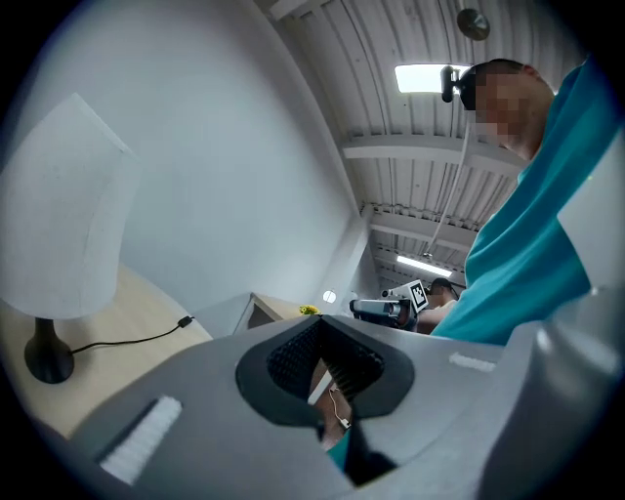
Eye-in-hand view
1. Can you tell how far point (411, 312) is from the camera, in millimeters? Answer in JSON.
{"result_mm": 279}
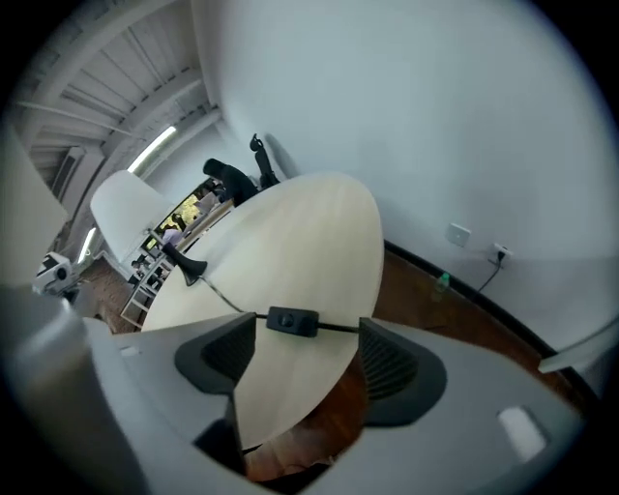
2. Can you tell how far point (370, 346) is from the camera, in millimeters? Answer in JSON.
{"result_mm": 68}
